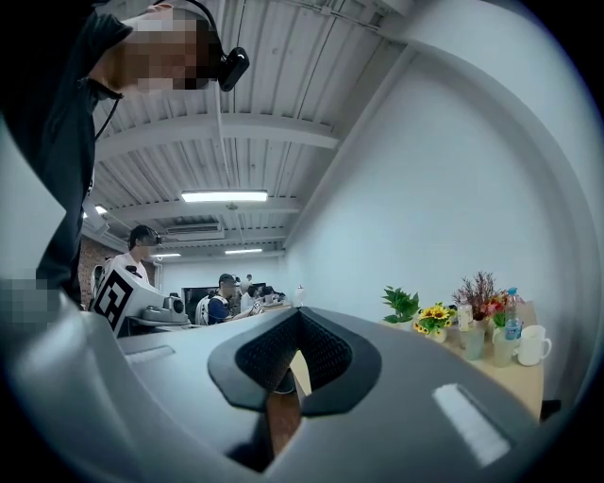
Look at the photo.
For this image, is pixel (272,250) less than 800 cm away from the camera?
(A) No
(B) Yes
(B)
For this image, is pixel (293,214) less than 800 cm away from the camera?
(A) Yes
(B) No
(A)
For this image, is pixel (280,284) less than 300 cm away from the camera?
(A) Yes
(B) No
(B)
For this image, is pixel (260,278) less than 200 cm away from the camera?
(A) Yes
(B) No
(B)
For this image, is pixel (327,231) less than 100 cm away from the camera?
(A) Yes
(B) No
(B)
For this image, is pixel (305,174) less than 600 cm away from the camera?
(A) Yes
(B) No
(A)
